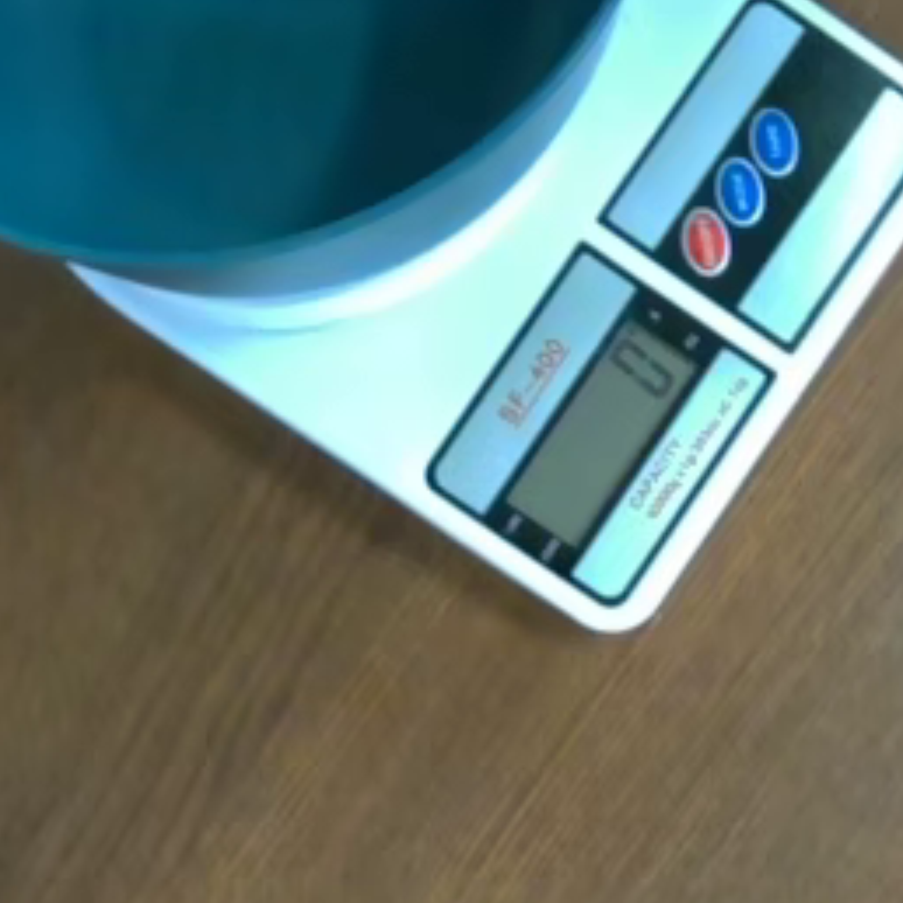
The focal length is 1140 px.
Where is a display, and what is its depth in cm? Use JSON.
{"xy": [624, 400], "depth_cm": 26.8}
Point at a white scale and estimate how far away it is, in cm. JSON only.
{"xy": [554, 383], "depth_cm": 26.7}
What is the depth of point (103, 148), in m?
0.26
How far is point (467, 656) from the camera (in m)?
0.28
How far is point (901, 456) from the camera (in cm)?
28.0
